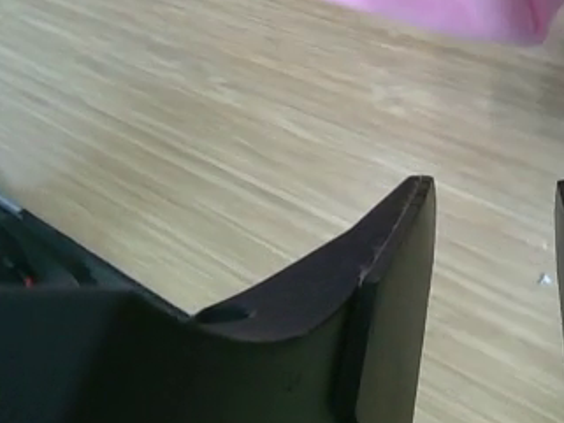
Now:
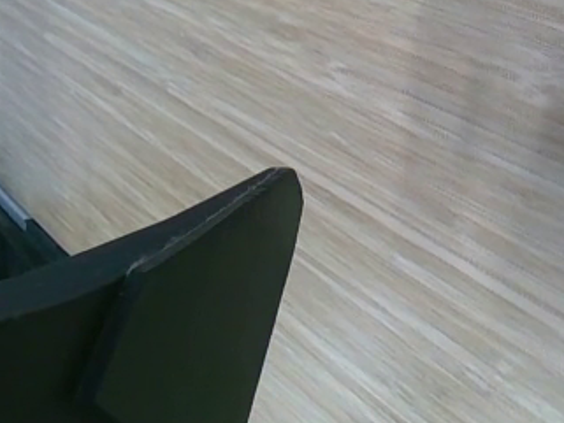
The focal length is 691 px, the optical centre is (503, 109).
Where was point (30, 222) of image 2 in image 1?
[24, 212]
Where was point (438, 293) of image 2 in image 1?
hidden
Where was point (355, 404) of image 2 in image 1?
hidden
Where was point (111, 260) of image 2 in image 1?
on the gripper
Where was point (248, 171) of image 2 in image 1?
[183, 168]
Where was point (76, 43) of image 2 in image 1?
out of view
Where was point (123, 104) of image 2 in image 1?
[54, 113]
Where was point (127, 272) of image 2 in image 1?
on the gripper
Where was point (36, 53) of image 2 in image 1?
out of view
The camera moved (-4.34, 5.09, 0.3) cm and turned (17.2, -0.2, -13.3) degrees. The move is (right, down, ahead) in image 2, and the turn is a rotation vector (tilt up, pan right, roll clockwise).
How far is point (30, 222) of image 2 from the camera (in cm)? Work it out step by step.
Match in image 1: (24, 212)
Lens distortion: too large to triangulate
Estimated depth ≈ 40.4 cm
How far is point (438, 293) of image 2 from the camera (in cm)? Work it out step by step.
Match in image 1: hidden, so can't triangulate
Estimated depth ≈ 20.6 cm
